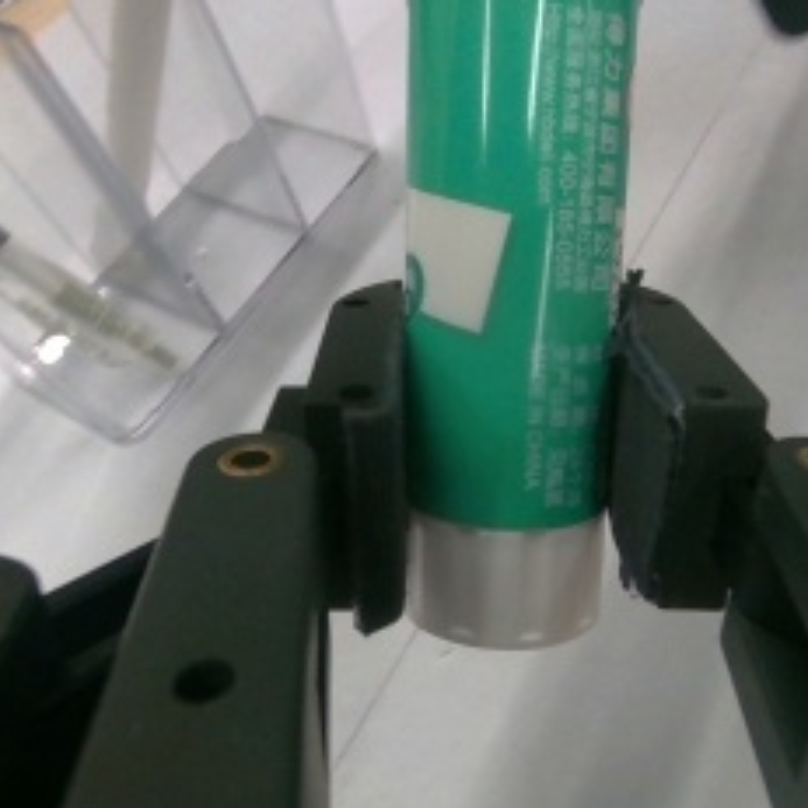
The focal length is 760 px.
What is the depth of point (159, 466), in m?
0.199
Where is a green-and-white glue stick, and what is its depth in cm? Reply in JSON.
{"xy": [522, 61], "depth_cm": 8.8}
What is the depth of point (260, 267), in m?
0.221
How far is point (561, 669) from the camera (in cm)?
15.3
